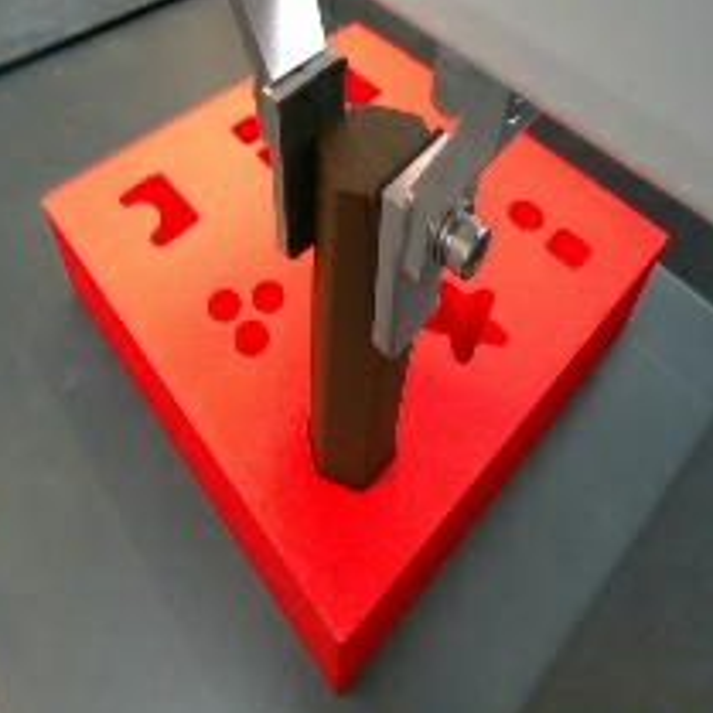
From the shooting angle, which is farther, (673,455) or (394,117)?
(673,455)

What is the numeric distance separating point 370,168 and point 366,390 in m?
0.057

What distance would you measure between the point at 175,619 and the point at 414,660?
0.328 feet

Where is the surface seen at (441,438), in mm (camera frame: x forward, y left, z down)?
(209, -33, 24)

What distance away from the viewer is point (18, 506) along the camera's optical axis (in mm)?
236

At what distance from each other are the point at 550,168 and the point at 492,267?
0.077 meters

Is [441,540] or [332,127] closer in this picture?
[332,127]

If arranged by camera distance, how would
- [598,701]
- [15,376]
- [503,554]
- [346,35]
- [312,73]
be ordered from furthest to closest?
[346,35]
[15,376]
[503,554]
[598,701]
[312,73]

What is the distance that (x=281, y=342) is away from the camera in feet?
0.748

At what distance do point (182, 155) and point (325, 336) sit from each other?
172 mm

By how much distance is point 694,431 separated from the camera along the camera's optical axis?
28.1 centimetres

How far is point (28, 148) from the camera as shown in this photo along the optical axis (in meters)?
0.370

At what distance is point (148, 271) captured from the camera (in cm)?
24.4

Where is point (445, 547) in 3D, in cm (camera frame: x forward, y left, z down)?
(22.2, -3.7, 6.0)

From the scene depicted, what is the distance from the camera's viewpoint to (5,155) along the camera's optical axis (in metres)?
0.364

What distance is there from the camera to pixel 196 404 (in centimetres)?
21.0

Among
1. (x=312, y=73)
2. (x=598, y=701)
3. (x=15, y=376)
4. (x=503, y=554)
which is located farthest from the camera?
(x=15, y=376)

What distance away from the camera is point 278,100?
130 millimetres

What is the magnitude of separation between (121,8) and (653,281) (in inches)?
17.88

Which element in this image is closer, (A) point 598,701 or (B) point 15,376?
(A) point 598,701

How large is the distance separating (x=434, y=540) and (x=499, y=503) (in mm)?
67

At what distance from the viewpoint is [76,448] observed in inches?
9.97

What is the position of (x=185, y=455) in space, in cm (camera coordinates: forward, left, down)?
(24.3, 8.0, 3.5)
